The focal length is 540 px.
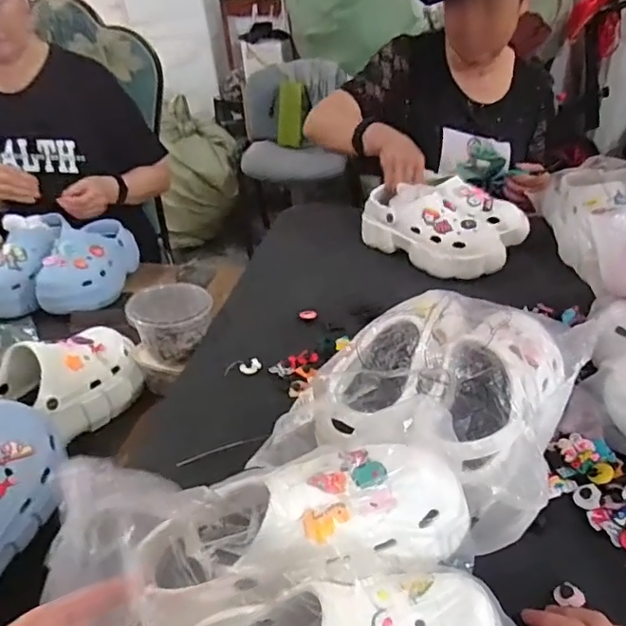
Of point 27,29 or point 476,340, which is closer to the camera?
point 476,340

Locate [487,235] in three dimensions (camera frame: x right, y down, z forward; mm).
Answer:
(276, -118, 835)

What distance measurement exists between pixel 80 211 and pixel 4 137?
27.7 cm

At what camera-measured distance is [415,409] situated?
1.482 ft

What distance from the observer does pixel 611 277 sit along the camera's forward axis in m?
0.595

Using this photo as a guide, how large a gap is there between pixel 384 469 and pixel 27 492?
0.398 metres

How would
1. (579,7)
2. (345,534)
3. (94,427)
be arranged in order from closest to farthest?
(345,534) < (94,427) < (579,7)

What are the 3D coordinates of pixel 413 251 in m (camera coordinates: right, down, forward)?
(0.169, -0.096, 0.888)

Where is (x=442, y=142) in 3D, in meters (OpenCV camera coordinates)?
(0.279, -0.351, 1.159)

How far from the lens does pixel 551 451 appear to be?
0.524 metres

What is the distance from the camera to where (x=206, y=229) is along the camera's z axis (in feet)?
8.470

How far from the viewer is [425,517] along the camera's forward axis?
0.368 metres

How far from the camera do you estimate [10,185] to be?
1.197 meters

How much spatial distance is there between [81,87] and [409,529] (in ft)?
4.078

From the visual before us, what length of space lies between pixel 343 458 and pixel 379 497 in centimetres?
5.4

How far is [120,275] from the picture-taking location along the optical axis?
3.675ft

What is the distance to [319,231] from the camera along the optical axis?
1058 millimetres

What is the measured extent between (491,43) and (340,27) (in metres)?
1.759

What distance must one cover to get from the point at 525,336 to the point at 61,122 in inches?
45.44

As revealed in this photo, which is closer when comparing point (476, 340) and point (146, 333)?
point (476, 340)

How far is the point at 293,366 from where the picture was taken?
702 millimetres

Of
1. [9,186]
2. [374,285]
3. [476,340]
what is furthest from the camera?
[9,186]

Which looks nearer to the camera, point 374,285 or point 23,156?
point 374,285
